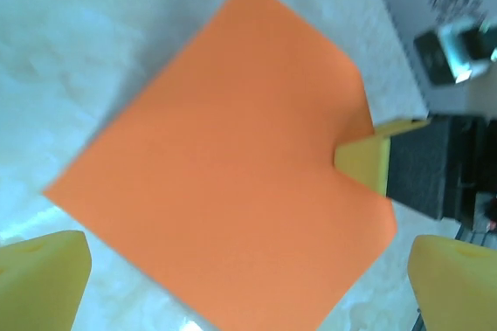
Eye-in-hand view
If the gripper were to line up with the paper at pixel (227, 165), would it shift left or right? Answer in a sentence.
To bring the tool in line with the paper, nudge it left.
What's the along-axis gap between the gripper tips and the paper in centimeters? Round it. Answer in a sentence.
To be level with the paper, the gripper must still advance 11 centimeters.
